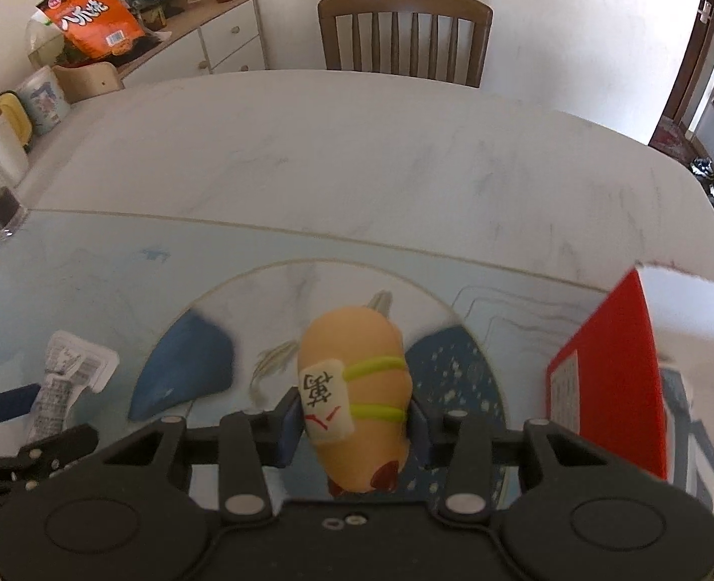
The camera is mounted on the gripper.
Input: Tell me the distance between the camera and the orange soft toy located at column 353, row 363. Give it in cm.
Output: 11.9 centimetres
Input: Does the camera see the point at column 136, row 58 at a greater distance than the point at column 516, row 369? Yes or no?
Output: yes
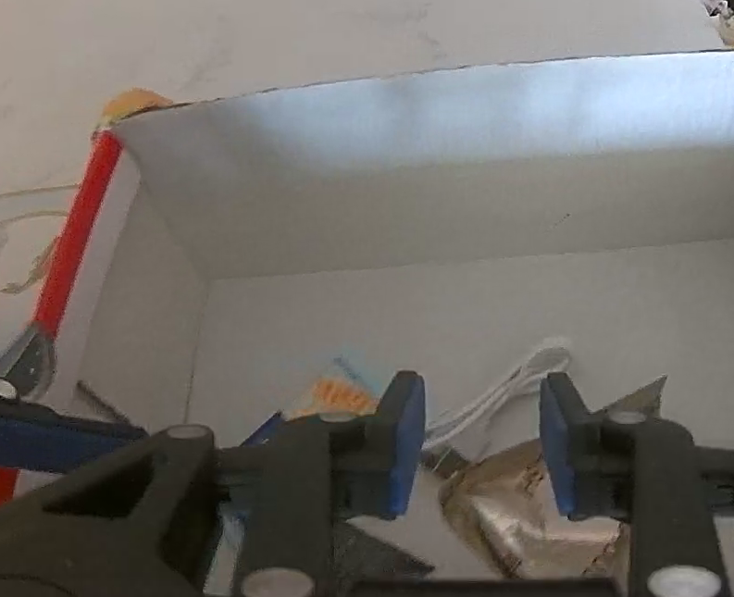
Input: Tell me the distance between the camera and the point at column 142, row 139. Give it in cm.
Output: 26.7 centimetres
Input: Does the camera see the point at column 312, row 528 at a greater distance than the point at column 47, row 210? Yes or no?
Output: no
